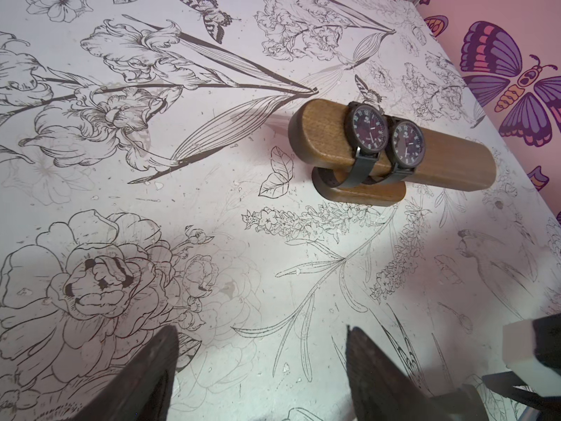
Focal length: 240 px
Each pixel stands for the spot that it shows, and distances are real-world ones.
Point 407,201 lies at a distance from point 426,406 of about 312 millimeters.
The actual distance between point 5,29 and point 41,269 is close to 211 millimeters.
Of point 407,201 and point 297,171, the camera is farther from point 407,201.
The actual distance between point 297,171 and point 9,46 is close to 286 millimeters.
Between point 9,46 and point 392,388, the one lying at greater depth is point 9,46.
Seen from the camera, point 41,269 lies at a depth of 150 millimeters.
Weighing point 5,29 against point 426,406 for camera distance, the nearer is point 426,406.
